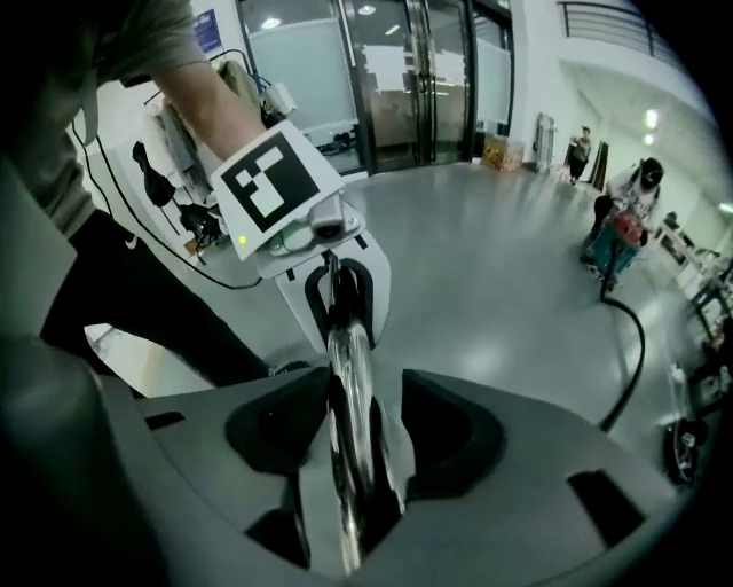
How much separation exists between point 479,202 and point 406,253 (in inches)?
41.39

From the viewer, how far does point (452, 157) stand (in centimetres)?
212.8

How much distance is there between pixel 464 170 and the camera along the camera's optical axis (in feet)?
6.43

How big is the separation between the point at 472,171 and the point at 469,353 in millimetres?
2576

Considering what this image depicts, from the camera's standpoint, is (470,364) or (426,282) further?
(426,282)

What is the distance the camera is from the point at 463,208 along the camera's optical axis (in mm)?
1266

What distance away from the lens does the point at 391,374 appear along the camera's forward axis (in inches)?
22.64

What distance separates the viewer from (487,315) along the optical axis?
0.65 metres

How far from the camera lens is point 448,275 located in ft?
2.74

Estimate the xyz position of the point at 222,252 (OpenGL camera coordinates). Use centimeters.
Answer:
(-135.0, 33.1, -141.1)

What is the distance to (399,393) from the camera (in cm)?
52.9

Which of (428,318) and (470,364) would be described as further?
(428,318)

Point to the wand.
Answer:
[346, 446]

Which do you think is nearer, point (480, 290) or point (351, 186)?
point (480, 290)

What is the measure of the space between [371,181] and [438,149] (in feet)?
3.98

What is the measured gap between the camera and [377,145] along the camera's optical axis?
1804 millimetres

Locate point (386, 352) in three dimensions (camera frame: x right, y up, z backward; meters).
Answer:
(0.095, -0.249, -0.630)

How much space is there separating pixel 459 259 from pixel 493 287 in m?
0.24
